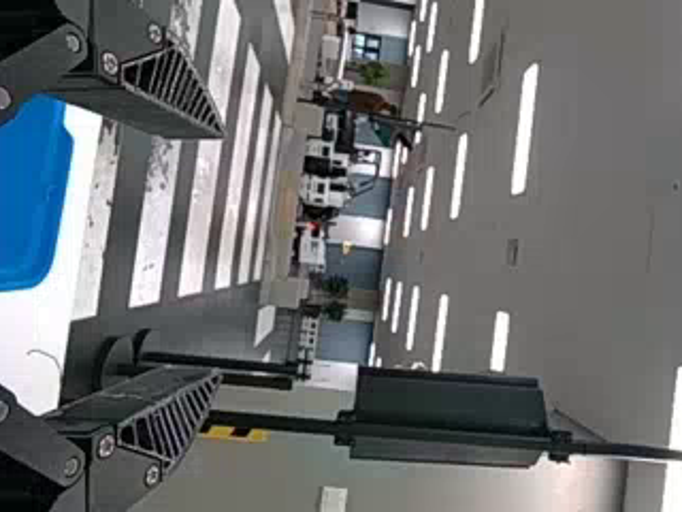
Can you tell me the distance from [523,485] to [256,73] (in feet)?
13.470

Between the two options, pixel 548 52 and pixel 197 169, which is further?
pixel 548 52

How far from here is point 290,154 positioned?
22.976 feet

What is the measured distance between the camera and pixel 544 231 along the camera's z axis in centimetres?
368.5

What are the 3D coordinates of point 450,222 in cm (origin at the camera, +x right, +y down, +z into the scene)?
(169.4, -50.9, 696.1)

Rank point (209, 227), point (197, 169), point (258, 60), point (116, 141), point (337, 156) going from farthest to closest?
point (337, 156) → point (258, 60) → point (209, 227) → point (197, 169) → point (116, 141)

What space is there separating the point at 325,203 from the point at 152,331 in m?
7.179

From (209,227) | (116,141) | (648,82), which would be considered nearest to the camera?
(116,141)

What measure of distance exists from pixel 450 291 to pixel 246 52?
13.345 feet

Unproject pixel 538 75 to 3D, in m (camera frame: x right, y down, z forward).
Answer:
(1.897, -1.737, 4.256)

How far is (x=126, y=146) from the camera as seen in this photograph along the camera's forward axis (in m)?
2.212

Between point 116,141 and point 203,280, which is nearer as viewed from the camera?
point 116,141

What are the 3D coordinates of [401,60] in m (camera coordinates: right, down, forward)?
(1.446, -4.599, 10.720)

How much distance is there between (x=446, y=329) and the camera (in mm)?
6395

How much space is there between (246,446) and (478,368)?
323.2cm

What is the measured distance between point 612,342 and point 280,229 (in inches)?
204.42

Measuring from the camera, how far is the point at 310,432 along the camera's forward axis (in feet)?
5.149

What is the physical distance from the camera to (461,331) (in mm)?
5694

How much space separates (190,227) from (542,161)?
116.20 inches

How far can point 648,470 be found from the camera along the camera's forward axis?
2134 mm

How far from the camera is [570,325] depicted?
310.3 centimetres

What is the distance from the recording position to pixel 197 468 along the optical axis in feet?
7.502

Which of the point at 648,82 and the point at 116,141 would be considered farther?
the point at 648,82
